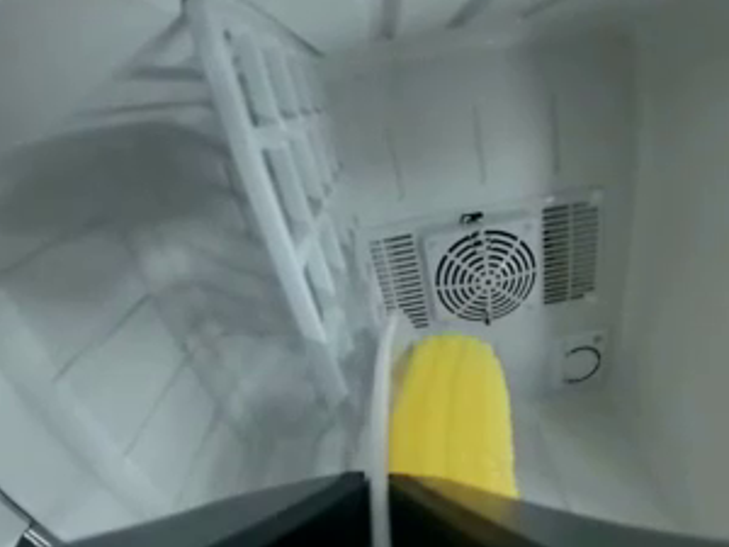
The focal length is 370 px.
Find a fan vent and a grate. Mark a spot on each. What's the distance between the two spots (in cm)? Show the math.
Fan vent: at (484, 278), depth ≈ 27.8 cm
Grate: at (397, 258), depth ≈ 28.4 cm
Gap in the image plane ≈ 7.0 cm
Depth gap = 28.4 - 27.8 = 0.6 cm
Total distance = √(gap in the image plane² + depth gap²) = √(7.0² + 0.6²) = 7.0 cm
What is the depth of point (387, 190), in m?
0.26
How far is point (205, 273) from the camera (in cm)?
28.9
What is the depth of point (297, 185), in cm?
11.2
